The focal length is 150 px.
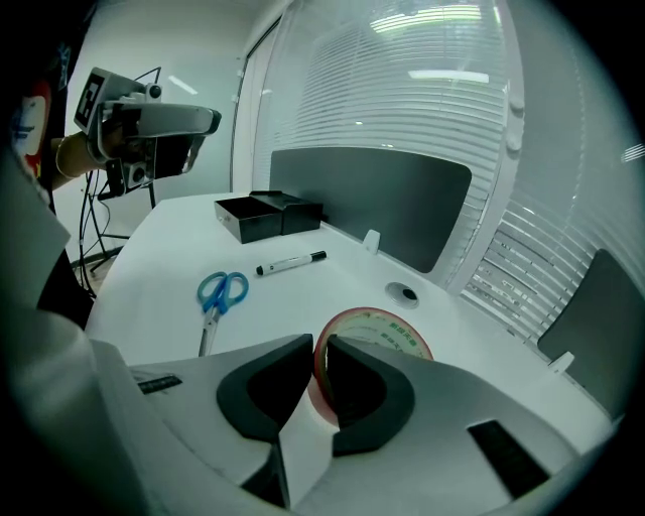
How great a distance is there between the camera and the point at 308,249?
1.158ft

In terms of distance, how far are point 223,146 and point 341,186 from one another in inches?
72.37

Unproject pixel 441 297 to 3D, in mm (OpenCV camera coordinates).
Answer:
(249, 88, 264)

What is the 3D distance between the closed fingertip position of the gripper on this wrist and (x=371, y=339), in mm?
59

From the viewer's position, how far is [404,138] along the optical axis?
0.288 meters

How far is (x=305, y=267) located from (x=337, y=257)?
8.6cm

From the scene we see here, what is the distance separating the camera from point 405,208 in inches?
11.88

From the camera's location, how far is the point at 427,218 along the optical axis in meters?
0.272

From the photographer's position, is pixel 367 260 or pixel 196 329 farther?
pixel 367 260

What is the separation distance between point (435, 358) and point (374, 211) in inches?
12.78

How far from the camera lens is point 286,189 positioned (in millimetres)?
625

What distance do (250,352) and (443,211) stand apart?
1.166 ft

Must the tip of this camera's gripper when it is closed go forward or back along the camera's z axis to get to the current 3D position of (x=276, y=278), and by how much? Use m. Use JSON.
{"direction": "forward", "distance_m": 0.136}

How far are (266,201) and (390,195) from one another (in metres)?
0.345

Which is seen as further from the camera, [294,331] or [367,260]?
[367,260]

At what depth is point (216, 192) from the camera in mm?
1568

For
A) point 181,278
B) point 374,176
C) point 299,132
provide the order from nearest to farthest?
point 181,278
point 374,176
point 299,132

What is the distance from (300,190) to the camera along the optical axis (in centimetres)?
55.6

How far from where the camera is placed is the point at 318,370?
0.312ft

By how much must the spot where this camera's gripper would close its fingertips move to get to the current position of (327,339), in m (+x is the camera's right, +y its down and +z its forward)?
(0.010, 0.009, -0.001)

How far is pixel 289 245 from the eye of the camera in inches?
13.93

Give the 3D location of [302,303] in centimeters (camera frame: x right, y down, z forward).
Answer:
(-2.8, 6.8, 20.7)

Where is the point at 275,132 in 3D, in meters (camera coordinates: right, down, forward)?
(-0.256, -0.674, 0.678)

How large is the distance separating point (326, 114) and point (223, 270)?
59.9 centimetres

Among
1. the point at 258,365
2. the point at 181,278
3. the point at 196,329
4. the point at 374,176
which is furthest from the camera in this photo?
the point at 374,176

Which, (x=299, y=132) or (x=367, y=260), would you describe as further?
(x=299, y=132)

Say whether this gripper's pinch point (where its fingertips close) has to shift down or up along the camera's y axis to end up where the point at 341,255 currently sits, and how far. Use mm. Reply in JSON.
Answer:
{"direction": "up", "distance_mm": 54}
